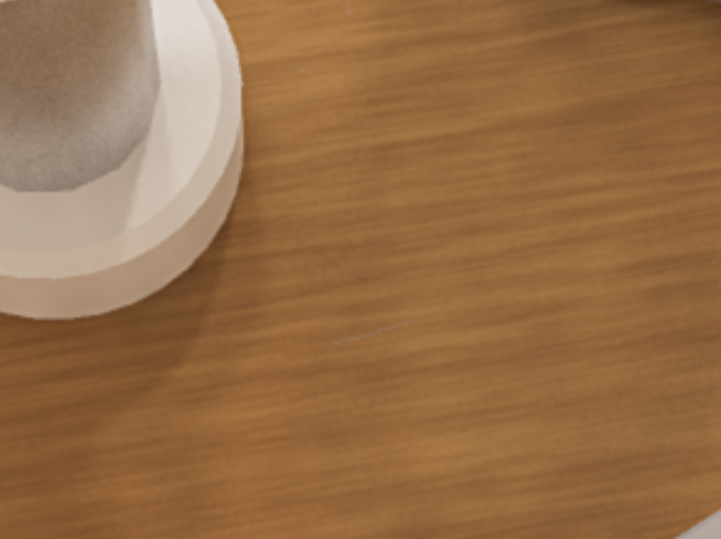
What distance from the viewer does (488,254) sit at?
0.49m

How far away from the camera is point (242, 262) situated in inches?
19.21

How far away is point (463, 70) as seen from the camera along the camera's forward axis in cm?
50.3

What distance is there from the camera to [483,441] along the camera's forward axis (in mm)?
478
